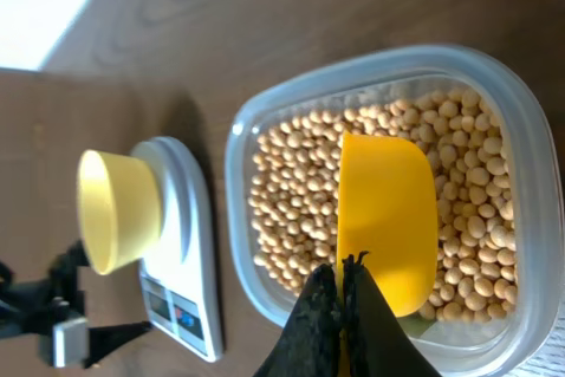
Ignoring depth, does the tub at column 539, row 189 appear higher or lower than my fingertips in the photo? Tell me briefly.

In the photo, the tub at column 539, row 189 appears higher than the fingertips.

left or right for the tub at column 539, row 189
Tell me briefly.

Hmm, right.

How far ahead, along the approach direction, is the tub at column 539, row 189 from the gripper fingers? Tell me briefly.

2.3 cm.

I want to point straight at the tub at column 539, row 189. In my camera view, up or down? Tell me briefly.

It's up.

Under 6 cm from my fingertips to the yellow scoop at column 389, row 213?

Yes.

